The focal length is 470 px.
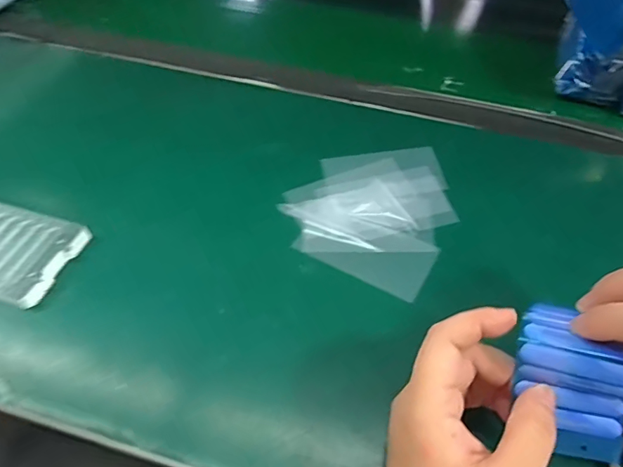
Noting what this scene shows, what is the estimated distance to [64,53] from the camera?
0.555m

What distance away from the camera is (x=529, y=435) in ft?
0.679

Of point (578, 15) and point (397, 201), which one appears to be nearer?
point (397, 201)

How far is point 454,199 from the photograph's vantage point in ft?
1.301

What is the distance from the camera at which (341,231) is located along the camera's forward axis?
38.2 cm

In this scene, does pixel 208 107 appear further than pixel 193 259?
Yes

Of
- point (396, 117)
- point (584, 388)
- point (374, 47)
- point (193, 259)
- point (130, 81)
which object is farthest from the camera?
point (374, 47)

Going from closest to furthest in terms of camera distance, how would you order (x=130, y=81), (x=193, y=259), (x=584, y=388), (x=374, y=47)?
(x=584, y=388)
(x=193, y=259)
(x=130, y=81)
(x=374, y=47)

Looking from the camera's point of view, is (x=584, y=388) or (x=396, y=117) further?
(x=396, y=117)

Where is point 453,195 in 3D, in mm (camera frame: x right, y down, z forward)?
(124, -33, 399)

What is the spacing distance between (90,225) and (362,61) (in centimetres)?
39.2

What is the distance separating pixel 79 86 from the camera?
524 millimetres

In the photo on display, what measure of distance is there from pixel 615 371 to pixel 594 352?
12 millimetres

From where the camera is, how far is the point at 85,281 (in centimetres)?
38.1

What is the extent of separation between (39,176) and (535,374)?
42.4cm

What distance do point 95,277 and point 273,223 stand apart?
5.39 inches

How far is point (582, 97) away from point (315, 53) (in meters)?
0.339

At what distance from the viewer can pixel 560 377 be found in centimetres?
22.6

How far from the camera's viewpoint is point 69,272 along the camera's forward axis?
383 millimetres

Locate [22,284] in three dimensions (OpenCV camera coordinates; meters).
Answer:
(-0.204, 0.035, 0.371)

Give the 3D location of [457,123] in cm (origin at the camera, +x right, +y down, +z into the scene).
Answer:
(14.3, -10.8, 44.5)

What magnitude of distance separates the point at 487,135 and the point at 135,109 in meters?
0.356

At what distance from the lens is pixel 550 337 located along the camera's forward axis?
0.227 m
